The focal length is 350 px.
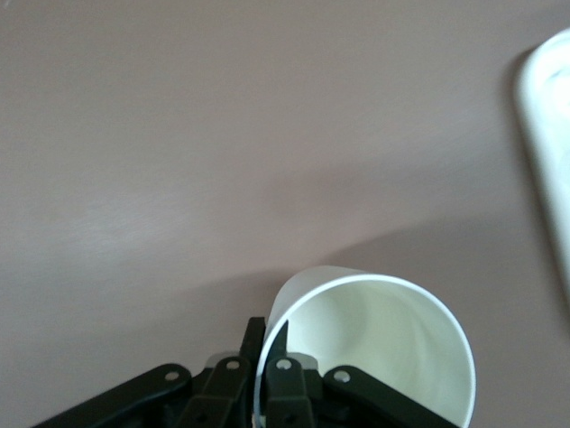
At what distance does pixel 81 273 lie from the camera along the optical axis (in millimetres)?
233

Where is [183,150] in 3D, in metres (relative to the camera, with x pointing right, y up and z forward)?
(-0.068, 0.042, 0.234)

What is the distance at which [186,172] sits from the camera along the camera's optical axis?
0.234m

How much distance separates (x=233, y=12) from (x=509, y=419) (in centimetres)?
34.0

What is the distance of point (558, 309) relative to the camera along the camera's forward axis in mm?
242

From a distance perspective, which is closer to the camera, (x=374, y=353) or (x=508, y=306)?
(x=374, y=353)

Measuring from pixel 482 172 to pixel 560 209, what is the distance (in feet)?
0.198

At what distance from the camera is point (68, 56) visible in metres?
0.231

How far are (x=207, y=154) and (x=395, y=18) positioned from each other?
15.6 cm

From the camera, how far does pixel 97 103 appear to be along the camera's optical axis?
232mm

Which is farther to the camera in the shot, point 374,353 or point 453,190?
point 453,190

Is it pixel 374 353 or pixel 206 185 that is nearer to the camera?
pixel 374 353

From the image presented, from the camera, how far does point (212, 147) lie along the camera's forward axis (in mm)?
234

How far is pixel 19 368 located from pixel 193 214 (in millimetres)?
157

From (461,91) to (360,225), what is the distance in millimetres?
115

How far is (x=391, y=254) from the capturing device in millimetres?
238

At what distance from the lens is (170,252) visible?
23.5cm

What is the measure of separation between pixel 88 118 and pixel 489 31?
0.907ft

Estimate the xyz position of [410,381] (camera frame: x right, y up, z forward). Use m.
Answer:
(0.059, -0.079, 0.162)

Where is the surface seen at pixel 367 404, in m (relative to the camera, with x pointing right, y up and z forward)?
(0.023, -0.054, 0.098)

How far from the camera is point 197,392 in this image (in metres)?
0.112
